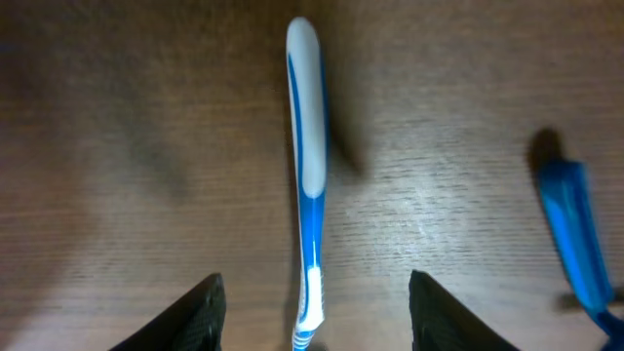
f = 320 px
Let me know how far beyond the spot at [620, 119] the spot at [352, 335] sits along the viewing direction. 51 mm
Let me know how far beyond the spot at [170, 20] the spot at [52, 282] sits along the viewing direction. 46 mm
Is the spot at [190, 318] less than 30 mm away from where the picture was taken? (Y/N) N
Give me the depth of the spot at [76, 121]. 97 mm
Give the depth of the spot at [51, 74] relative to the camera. 90 mm
